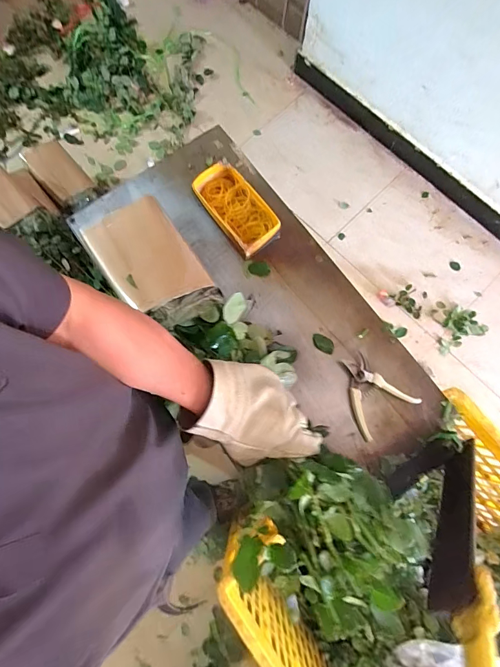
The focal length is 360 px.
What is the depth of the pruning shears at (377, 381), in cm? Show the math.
Opposite edges: (339, 361), (421, 402)
True size across the view ≈ 18.0 cm
Size in pixels = √((421 - 339)² + (402 - 361)²) = 92 px
Depth = focal length × true size / size in pixels = 360 × 18.0 / 92 = 70.4 cm
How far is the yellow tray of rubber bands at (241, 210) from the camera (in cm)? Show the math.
Opposite edges: (205, 169), (268, 244)
True size across the view ≈ 20.7 cm
Size in pixels = √((268 - 205)² + (244 - 169)²) = 98 px
Depth = focal length × true size / size in pixels = 360 × 20.7 / 98 = 76.0 cm
